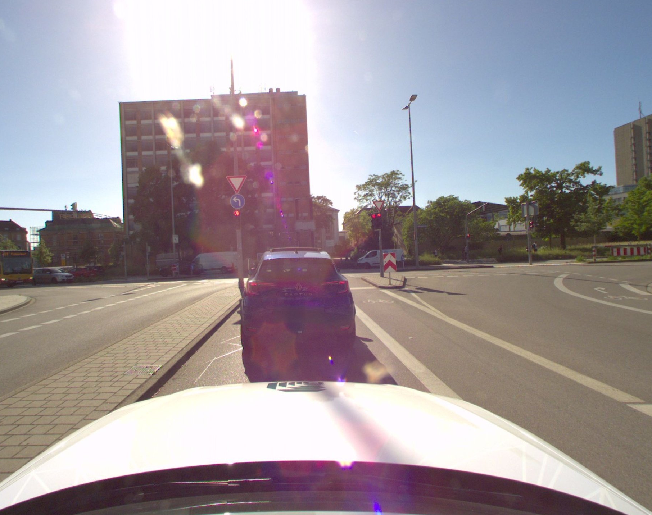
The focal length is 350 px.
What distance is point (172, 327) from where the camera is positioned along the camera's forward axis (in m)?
6.45

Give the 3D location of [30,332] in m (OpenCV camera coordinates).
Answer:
(-6.47, 1.63, 7.01)

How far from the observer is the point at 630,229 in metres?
59.7

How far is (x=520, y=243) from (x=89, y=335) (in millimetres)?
63851

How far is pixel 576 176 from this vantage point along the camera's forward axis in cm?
4866

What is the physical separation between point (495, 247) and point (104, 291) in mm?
45700

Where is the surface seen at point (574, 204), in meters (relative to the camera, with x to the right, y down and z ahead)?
(29.51, -6.38, 45.22)

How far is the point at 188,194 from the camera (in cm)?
4809

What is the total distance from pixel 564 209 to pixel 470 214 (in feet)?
40.6

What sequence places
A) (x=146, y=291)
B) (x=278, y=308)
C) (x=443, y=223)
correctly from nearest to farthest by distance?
(x=278, y=308)
(x=146, y=291)
(x=443, y=223)

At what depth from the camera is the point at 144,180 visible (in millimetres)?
48705

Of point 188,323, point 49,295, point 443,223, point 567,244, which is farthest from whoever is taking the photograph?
point 567,244

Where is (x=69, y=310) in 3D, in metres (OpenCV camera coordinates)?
(-8.27, 1.67, 10.46)

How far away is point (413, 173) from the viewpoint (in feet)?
87.1

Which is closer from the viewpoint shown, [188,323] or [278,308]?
[278,308]

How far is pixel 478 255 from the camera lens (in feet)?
152

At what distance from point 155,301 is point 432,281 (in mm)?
11535

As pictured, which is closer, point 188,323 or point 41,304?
point 188,323

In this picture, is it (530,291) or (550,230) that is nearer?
(530,291)

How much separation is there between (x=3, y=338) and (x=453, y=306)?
10.2 meters

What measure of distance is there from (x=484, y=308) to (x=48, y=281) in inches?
1334

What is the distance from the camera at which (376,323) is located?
7.40 metres

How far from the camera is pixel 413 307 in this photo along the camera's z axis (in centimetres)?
946
